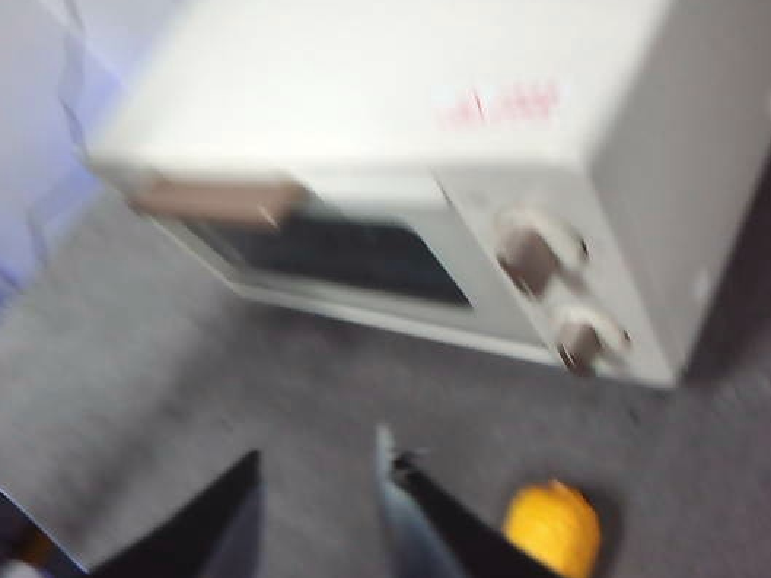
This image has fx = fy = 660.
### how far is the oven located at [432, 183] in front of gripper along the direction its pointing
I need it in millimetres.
155 mm

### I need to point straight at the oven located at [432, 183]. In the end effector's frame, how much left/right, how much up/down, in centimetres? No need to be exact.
4 cm right / 4 cm up

